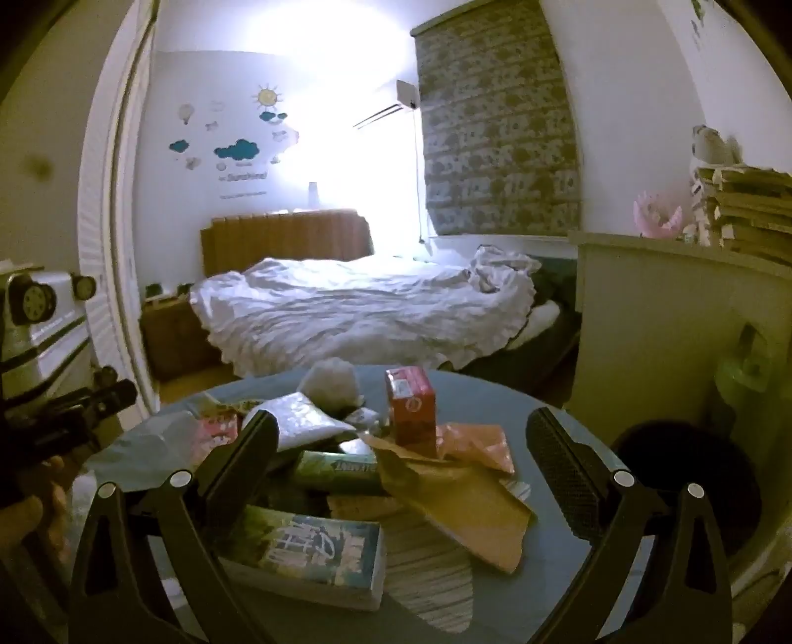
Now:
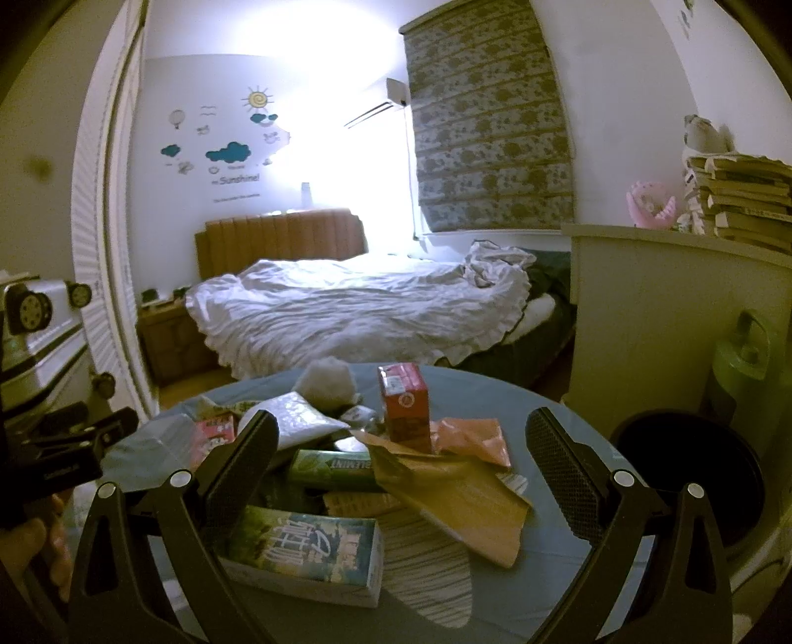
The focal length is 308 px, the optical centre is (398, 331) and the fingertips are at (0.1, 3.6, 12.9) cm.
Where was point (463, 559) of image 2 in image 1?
[464, 564]
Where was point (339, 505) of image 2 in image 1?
[341, 507]
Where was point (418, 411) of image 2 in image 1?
[424, 416]
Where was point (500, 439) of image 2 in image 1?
[504, 445]
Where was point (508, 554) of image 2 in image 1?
[509, 561]
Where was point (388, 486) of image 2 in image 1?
[393, 490]
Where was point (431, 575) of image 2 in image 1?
[433, 580]
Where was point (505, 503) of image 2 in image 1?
[507, 509]
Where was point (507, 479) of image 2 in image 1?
[510, 485]
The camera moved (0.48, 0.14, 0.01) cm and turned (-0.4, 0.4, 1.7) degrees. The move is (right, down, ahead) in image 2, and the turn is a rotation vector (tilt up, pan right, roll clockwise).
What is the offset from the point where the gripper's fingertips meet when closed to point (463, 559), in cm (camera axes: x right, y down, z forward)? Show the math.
In image 1: (464, 564)
Lens distortion: too large to triangulate
Estimated depth ≈ 15.3 cm
Right of the camera ≈ 4.1 cm
Down from the camera ≈ 14.4 cm
Offset = (right, down, depth) - fingertips = (4.1, 14.4, 15.3) - (0.1, 3.6, 12.9) = (4.0, 10.8, 2.4) cm
Between the fingers? no
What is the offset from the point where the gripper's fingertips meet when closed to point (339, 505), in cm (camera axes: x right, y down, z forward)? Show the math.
In image 1: (341, 507)
Lens distortion: too large to triangulate
Estimated depth ≈ 18.0 cm
Right of the camera ≈ -3.9 cm
Down from the camera ≈ 11.6 cm
Offset = (right, down, depth) - fingertips = (-3.9, 11.6, 18.0) - (0.1, 3.6, 12.9) = (-4.0, 8.0, 5.1) cm
Between the fingers? no
